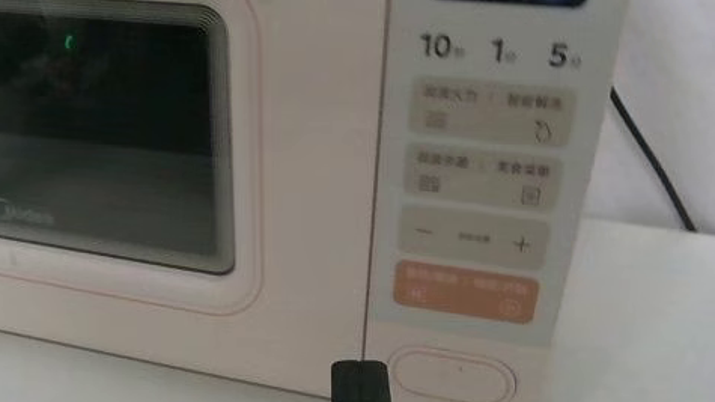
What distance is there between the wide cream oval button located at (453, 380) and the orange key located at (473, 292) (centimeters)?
~4.8 cm

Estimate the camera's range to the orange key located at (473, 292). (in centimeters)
~24.9 cm

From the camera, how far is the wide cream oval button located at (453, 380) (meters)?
~0.268 m

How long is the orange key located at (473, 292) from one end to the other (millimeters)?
~58 mm

